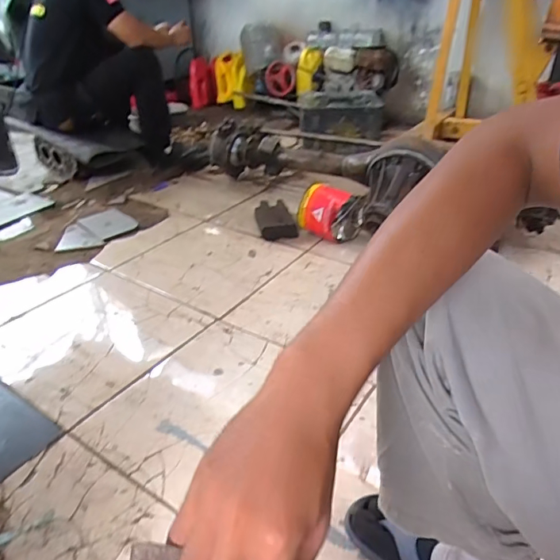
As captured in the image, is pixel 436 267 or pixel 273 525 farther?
pixel 436 267

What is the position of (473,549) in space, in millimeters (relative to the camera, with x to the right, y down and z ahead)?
(200, 278, 476)

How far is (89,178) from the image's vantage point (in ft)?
5.98

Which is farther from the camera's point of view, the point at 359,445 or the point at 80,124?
the point at 80,124

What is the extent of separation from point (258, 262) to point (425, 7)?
154.1 centimetres

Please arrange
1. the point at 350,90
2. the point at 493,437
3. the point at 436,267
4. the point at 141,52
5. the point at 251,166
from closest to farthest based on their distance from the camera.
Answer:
the point at 436,267 < the point at 493,437 < the point at 141,52 < the point at 251,166 < the point at 350,90

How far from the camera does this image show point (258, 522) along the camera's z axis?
0.23 metres

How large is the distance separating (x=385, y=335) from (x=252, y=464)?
4.35 inches

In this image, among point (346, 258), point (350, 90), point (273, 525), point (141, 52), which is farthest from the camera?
point (350, 90)

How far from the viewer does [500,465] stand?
36.2 cm

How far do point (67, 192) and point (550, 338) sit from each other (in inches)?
67.45

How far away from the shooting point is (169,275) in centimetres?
126.4

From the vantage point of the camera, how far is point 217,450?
10.47 inches

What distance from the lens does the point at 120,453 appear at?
0.78 meters

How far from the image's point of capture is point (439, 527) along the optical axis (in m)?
0.48

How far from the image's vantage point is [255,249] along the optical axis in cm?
139.4

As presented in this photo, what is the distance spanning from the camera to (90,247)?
4.532ft

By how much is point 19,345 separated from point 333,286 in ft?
2.49

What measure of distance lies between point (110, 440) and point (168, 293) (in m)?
0.47

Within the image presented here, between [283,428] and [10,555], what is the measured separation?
0.61 metres

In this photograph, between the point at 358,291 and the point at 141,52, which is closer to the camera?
the point at 358,291

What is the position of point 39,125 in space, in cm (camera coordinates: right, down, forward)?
(-85.0, -54.5, 162.5)

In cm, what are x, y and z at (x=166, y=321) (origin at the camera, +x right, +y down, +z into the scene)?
(-27.1, 10.0, 110.4)
